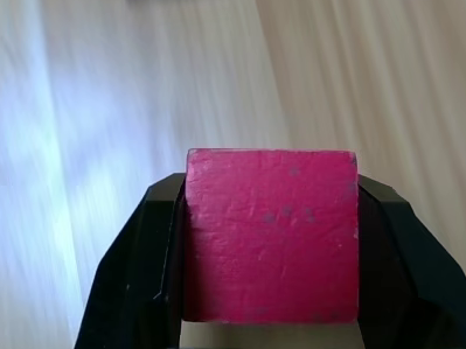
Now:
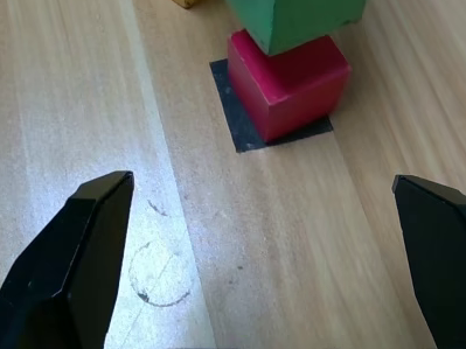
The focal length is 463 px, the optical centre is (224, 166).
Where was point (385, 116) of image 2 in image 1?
out of view
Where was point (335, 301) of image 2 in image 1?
hidden
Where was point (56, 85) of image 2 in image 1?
out of view
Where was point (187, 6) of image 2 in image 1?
out of view
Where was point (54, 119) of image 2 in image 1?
out of view
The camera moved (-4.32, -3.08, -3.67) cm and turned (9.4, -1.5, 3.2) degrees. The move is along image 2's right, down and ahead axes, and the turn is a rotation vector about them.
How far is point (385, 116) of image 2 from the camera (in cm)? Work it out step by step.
In image 1: out of view, so can't triangulate
Estimated depth ≈ 22.4 cm
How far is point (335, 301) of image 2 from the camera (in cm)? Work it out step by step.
In image 1: hidden, so can't triangulate
Estimated depth ≈ 19.2 cm
